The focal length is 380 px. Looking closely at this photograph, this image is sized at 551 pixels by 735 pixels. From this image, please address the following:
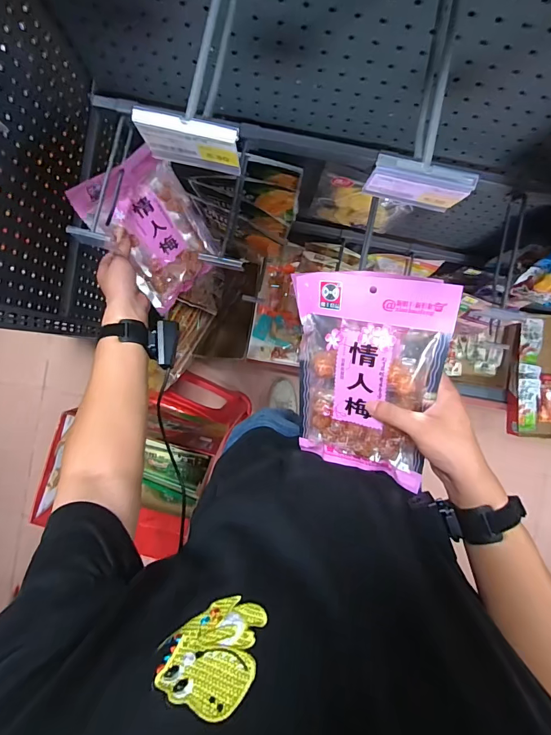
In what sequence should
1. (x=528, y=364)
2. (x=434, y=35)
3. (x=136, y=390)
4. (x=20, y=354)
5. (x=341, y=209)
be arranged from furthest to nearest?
1. (x=20, y=354)
2. (x=528, y=364)
3. (x=341, y=209)
4. (x=136, y=390)
5. (x=434, y=35)

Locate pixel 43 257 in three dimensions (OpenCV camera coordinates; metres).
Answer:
(-0.395, -0.187, 0.650)

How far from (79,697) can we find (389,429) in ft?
1.167

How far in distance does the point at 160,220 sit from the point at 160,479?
0.584m

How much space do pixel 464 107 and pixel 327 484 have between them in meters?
0.483

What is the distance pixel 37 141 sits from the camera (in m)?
0.599

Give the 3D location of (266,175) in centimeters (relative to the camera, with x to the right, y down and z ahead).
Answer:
(-1.5, -31.5, 62.7)

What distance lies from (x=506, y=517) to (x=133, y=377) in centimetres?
45.9

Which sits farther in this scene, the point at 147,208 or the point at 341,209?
the point at 341,209

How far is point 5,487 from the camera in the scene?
166.6 cm

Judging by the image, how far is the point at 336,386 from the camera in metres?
0.459

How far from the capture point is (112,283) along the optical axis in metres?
0.557

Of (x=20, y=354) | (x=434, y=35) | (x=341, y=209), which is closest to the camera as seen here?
(x=434, y=35)

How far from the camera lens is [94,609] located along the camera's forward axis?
0.285 meters

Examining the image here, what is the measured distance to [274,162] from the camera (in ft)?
1.895

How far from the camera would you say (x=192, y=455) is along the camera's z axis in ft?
2.906

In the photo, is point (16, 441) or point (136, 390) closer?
point (136, 390)

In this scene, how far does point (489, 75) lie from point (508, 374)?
107.9 centimetres

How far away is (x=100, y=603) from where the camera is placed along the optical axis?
11.45 inches

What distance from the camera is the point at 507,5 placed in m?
0.333

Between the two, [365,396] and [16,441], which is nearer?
[365,396]

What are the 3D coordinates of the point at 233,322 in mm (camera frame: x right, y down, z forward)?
(-142, -151, 1288)

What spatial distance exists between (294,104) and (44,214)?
0.441m
